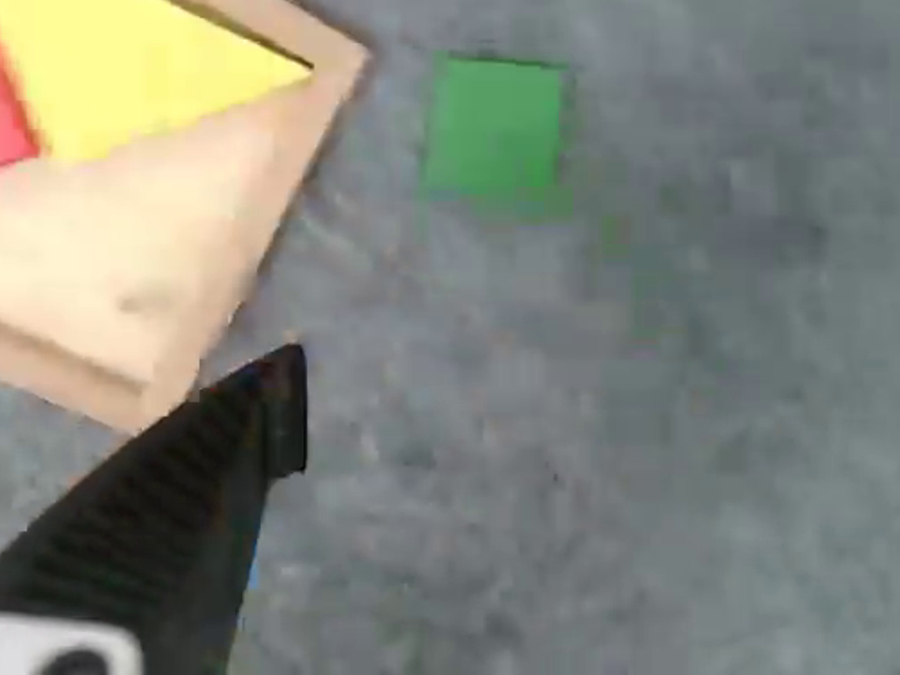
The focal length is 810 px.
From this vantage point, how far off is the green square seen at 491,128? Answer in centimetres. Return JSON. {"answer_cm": 22.5}
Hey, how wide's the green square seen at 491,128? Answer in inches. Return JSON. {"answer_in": 1.6}
